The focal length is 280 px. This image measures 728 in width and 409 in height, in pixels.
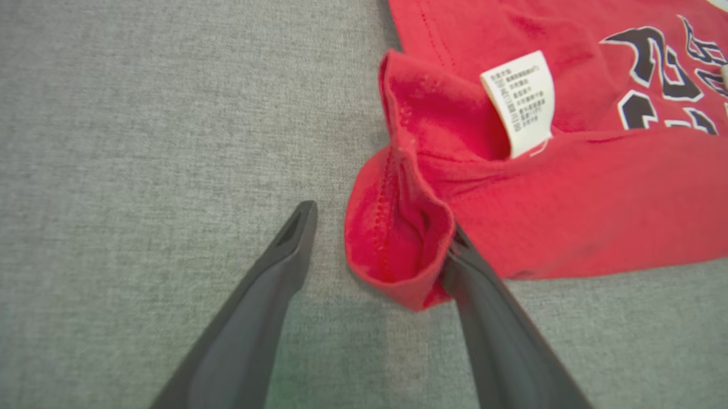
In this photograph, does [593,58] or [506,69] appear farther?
[593,58]

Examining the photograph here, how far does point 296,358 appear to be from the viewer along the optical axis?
3.38 inches

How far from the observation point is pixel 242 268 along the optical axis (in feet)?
0.294

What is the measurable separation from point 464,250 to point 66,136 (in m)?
0.138

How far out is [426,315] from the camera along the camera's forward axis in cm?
9.5

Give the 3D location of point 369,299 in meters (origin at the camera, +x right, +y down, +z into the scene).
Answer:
(0.002, 0.035, 0.093)

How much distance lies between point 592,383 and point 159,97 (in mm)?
194

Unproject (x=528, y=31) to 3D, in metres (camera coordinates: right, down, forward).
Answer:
(0.077, -0.077, 0.128)

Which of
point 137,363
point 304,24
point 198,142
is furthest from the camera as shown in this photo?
point 304,24

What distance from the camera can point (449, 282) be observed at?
83mm

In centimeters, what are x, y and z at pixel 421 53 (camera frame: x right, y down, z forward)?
(2.4, -5.8, 11.4)

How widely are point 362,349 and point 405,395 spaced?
2.0 centimetres

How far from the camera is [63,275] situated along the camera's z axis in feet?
0.265

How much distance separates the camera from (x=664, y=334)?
110 mm

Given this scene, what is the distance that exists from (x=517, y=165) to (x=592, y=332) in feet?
0.233

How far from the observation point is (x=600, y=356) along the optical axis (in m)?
0.102

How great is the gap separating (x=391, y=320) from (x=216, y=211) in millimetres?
69

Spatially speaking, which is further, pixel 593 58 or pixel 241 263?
pixel 593 58

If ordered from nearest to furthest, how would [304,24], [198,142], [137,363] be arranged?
[137,363]
[198,142]
[304,24]

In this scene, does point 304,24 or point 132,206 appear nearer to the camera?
point 132,206

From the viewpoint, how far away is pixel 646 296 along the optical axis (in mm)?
112

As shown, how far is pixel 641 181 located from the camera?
0.121m

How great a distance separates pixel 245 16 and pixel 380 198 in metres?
0.101
